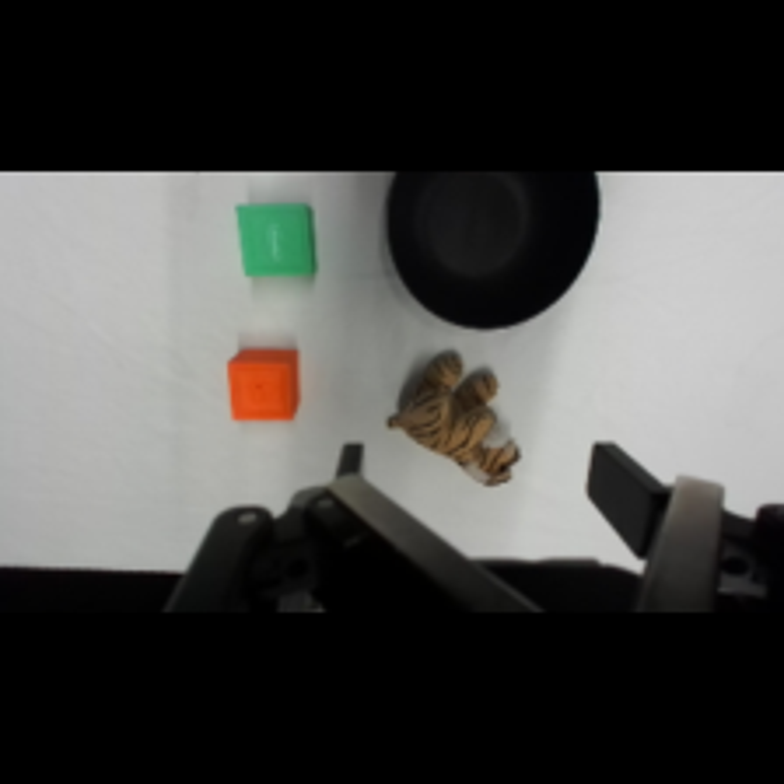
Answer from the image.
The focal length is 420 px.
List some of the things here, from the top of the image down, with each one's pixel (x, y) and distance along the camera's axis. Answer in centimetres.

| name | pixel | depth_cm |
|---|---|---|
| green block | [278, 236] | 34.3 |
| black bowl | [481, 250] | 40.7 |
| orange block | [264, 383] | 38.0 |
| striped tiger plush toy | [449, 414] | 40.2 |

